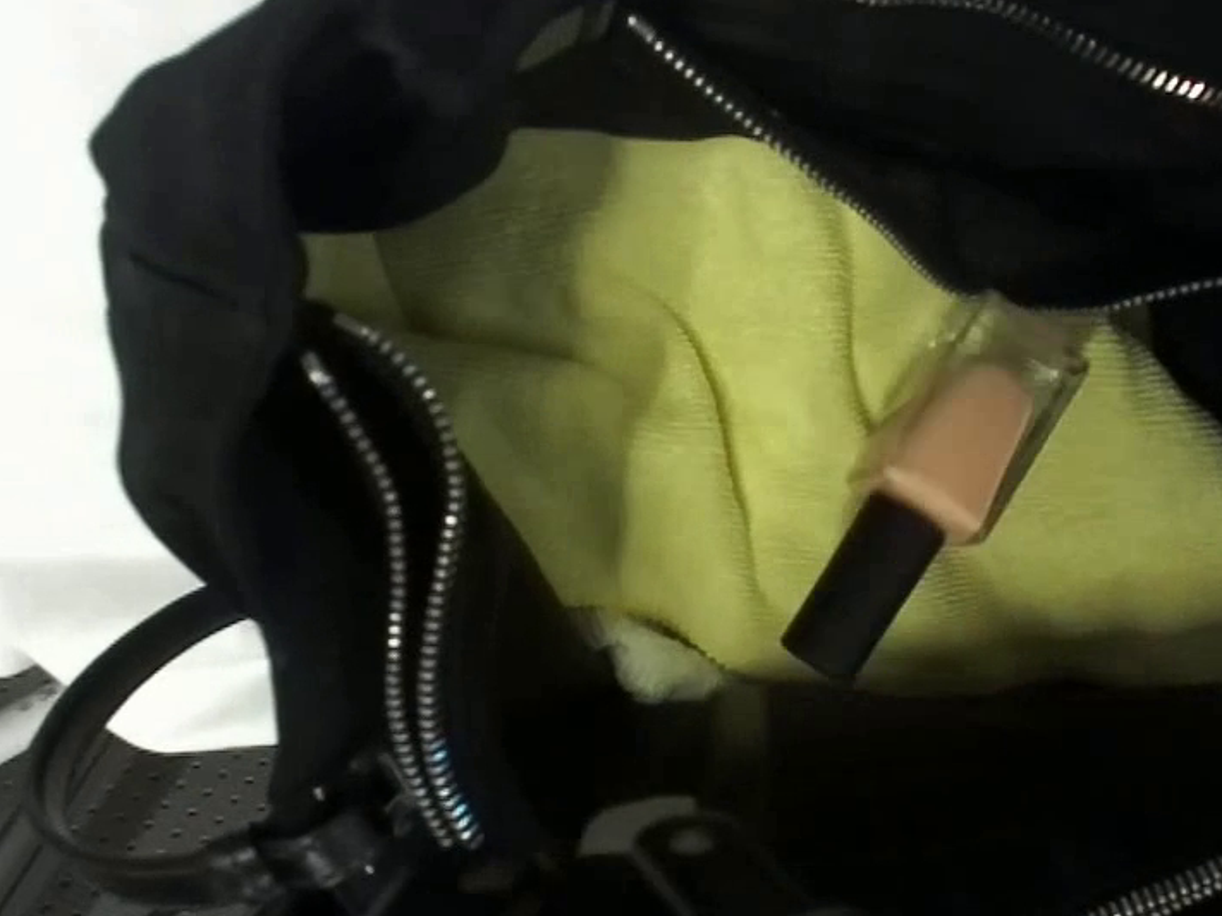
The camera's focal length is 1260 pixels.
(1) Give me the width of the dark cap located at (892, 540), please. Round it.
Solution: around 2 cm
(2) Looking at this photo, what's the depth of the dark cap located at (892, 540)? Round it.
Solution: around 26 cm
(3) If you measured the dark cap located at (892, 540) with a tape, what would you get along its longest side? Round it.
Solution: around 4 cm
